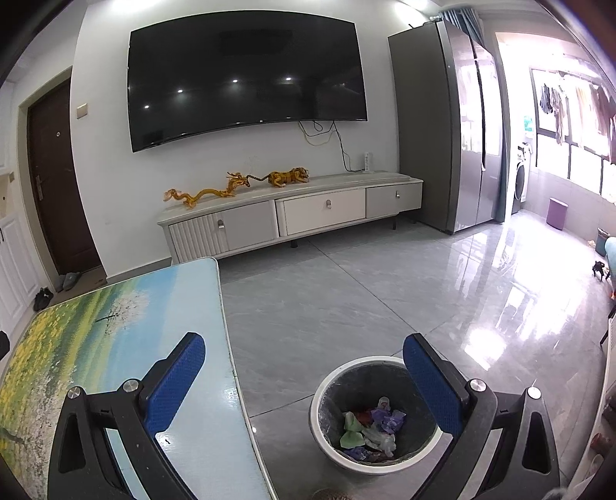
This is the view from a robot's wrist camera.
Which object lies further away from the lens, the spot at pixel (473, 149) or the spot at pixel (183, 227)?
the spot at pixel (473, 149)
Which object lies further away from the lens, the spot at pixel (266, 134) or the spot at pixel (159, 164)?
the spot at pixel (266, 134)
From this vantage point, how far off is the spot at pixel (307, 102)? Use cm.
125.7 cm
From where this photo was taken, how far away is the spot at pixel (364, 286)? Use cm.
112.7 cm
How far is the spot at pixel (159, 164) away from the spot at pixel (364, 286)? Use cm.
135.6 cm
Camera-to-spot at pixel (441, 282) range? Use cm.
109.4 cm
